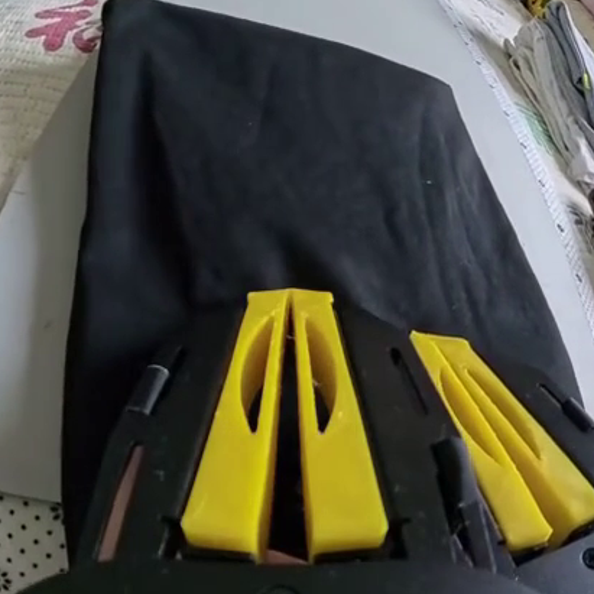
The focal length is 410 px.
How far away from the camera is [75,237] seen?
173mm

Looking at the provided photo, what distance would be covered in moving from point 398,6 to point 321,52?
39.4 centimetres

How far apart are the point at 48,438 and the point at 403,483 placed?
134 mm

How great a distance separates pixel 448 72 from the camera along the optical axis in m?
0.448

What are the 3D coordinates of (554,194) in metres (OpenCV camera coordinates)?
(0.316, -0.124, 0.430)

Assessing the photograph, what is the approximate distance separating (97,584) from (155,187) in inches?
6.59

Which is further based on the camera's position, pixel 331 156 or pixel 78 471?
pixel 331 156

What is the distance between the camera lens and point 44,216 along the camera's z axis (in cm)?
17.1

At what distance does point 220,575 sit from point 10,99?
288 millimetres

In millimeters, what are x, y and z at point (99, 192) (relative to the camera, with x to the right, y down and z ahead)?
(-89, -47, 166)

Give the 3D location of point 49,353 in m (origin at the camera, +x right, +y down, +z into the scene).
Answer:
(-0.101, 0.024, 0.148)

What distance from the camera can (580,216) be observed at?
44.7cm

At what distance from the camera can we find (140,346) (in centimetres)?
15.3

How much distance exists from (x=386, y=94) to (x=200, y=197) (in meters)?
0.172

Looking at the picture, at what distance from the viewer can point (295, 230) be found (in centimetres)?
19.7

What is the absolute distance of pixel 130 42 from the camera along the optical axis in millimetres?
195

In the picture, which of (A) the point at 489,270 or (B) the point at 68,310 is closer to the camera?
(B) the point at 68,310

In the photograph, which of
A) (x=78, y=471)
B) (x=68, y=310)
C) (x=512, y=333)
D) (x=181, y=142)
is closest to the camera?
(x=78, y=471)

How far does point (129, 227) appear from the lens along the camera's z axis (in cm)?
16.9

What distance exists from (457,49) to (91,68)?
529mm

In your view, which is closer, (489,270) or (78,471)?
(78,471)

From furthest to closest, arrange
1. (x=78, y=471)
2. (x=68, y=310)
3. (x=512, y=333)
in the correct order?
(x=512, y=333)
(x=68, y=310)
(x=78, y=471)

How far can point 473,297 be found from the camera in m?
0.233
